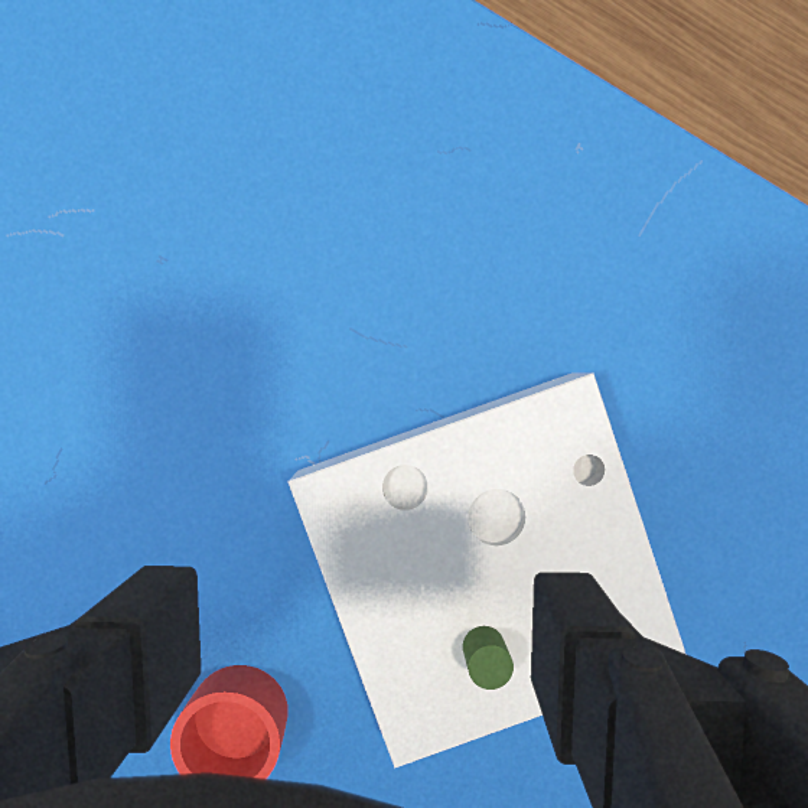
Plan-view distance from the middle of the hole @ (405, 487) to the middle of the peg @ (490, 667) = 5.4 centimeters
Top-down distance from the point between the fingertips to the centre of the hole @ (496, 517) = 3.7 centimeters
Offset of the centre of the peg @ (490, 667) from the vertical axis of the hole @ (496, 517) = 3.9 centimeters
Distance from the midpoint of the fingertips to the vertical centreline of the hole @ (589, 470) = 6.6 centimeters
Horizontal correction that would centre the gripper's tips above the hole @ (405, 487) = 1.6 centimeters
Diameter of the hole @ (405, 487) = 1.4 centimeters
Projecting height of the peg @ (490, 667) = 1.2 centimeters
